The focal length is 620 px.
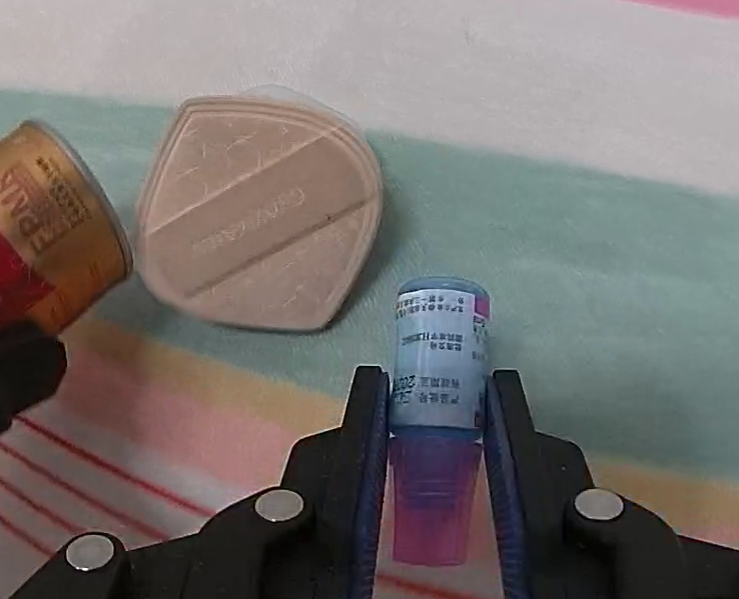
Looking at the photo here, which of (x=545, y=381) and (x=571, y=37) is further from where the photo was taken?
(x=571, y=37)

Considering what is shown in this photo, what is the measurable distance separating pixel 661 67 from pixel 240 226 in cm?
14.9

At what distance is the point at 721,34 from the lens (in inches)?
7.28

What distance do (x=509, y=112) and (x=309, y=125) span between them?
0.237 feet

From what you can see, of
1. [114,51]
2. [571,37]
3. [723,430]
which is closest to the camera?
[723,430]

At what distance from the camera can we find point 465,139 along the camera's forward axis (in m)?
0.189

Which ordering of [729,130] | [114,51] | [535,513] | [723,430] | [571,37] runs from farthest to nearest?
1. [114,51]
2. [571,37]
3. [729,130]
4. [723,430]
5. [535,513]

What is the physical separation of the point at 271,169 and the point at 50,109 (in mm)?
148

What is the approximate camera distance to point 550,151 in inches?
7.15

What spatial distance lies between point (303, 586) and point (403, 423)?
0.048 meters

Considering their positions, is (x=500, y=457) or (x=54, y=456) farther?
(x=54, y=456)

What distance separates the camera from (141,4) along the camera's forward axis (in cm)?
24.9

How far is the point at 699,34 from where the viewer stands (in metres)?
0.187

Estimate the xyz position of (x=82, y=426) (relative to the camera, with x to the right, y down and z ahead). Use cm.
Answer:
(-9.2, 4.2, 18.0)

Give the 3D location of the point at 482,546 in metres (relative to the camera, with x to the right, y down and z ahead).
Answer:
(0.027, 0.063, 0.146)

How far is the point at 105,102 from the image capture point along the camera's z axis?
9.01 inches

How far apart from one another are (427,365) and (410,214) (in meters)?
0.077

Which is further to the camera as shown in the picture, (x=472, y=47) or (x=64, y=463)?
(x=472, y=47)

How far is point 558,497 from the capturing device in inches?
3.19

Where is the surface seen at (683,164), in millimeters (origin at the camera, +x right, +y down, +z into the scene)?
(97, -41, 171)

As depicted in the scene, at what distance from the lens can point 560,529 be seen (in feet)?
0.247

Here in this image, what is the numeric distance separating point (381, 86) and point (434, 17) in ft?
0.124

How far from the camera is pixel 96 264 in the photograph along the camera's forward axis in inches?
5.78
